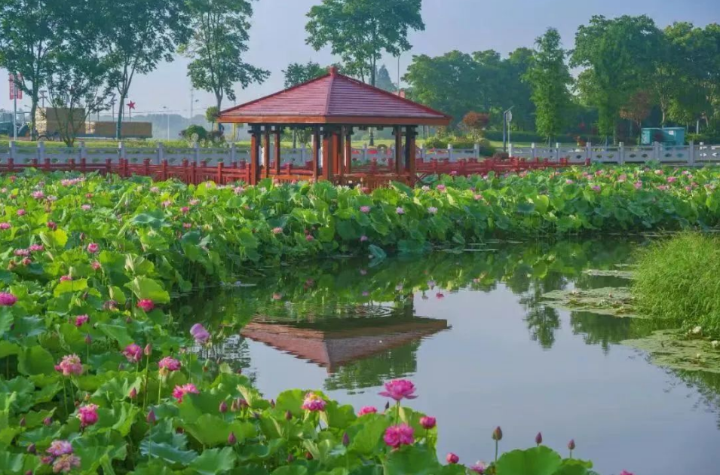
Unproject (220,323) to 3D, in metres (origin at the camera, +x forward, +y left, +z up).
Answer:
(11.41, 1.40, -0.86)

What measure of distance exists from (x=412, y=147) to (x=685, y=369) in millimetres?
14599

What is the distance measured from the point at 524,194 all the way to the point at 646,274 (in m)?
7.81

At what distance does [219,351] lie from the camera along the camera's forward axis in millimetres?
10047

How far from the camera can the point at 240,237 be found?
1438 centimetres

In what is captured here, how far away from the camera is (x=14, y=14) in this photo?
1909 inches

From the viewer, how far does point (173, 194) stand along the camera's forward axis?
17.1 meters

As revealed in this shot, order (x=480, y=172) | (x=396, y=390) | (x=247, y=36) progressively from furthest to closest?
1. (x=247, y=36)
2. (x=480, y=172)
3. (x=396, y=390)

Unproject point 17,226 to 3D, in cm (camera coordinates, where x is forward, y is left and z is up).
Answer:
(1204, 364, 12)

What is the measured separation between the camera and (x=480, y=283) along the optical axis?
1458 cm

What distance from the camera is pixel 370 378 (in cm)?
903

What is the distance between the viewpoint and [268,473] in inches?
203

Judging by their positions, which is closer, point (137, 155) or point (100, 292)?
point (100, 292)

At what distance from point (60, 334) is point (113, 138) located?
56.4 metres

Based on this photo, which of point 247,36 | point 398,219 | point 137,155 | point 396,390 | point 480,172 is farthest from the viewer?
point 247,36

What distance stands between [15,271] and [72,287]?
1519 millimetres

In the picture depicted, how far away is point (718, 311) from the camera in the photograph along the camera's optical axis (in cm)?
1034

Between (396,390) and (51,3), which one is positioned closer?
(396,390)

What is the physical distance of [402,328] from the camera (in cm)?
1138

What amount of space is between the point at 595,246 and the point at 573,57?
164 ft

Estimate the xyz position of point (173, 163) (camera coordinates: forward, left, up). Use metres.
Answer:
(36.41, 6.01, 2.39)

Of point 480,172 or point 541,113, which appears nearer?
point 480,172

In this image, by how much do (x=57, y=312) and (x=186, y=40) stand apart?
49.1 metres
